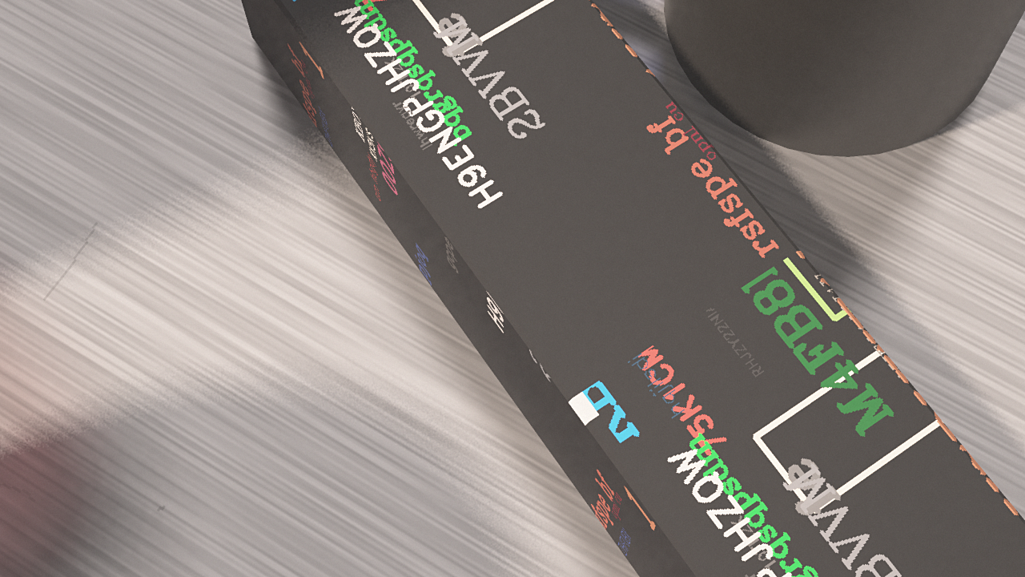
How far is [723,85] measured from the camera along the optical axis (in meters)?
0.279

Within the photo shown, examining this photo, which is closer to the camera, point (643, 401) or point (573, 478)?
point (643, 401)

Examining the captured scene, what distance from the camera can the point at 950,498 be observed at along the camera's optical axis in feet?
0.720

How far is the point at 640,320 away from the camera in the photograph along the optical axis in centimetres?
23.1

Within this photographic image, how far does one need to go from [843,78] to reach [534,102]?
5.5cm

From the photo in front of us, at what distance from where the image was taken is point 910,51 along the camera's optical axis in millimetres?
250

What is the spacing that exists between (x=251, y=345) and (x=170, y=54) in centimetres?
6.4

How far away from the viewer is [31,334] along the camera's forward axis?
0.886 ft

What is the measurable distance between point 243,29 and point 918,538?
16.2 centimetres

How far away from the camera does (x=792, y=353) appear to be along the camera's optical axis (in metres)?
0.228

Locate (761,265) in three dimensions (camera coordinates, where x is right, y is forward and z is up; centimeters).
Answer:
(3.9, 23.4, 0.4)

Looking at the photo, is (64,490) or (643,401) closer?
(643,401)

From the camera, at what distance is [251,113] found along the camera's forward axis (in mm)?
288

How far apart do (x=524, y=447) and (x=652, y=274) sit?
1.78 inches

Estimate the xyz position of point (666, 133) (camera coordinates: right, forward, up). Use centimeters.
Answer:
(2.5, 24.4, 2.5)

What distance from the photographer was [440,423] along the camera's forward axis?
26.3 centimetres

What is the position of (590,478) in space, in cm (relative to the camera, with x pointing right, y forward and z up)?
(1.3, 24.3, -3.1)

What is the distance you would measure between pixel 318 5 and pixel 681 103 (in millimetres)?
75

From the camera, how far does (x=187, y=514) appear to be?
0.257 meters
